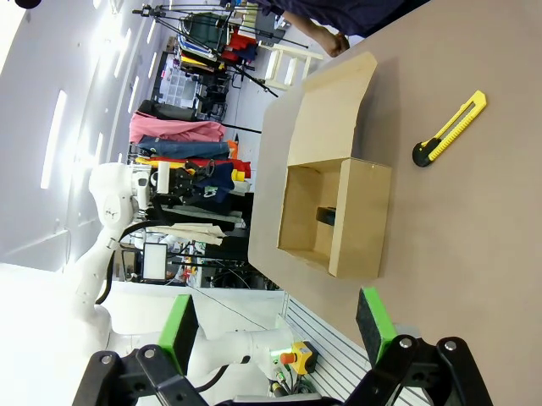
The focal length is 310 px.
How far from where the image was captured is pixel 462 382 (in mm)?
82

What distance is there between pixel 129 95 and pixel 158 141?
4.649 metres

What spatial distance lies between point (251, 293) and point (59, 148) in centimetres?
295.0

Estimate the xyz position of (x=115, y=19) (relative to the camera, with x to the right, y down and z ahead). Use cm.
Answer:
(-255.9, -312.1, 386.0)

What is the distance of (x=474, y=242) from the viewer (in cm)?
31.0

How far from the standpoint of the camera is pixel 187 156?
2.006m

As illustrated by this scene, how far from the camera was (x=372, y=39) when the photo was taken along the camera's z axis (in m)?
0.530

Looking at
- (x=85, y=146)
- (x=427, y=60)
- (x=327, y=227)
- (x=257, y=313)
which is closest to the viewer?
(x=427, y=60)

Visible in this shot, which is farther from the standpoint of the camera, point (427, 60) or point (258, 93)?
point (258, 93)

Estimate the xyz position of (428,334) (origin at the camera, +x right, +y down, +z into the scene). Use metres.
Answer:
(0.211, 0.168, 0.353)

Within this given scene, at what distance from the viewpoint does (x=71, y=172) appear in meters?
3.654

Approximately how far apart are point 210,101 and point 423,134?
697.7 centimetres

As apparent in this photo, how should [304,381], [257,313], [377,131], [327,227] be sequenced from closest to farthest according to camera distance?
[377,131], [327,227], [304,381], [257,313]

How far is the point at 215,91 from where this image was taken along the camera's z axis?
6.634 metres

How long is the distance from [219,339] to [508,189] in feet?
2.931

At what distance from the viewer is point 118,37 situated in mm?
4366

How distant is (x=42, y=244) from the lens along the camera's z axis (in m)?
2.838

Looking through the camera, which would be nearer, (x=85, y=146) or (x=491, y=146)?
(x=491, y=146)

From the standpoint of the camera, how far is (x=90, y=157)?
4.469m

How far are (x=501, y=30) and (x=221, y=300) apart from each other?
1992 millimetres

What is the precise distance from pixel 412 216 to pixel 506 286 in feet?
0.598

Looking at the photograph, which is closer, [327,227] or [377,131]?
[377,131]

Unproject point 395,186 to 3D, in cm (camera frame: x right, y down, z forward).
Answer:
(19.4, -3.7, 45.9)
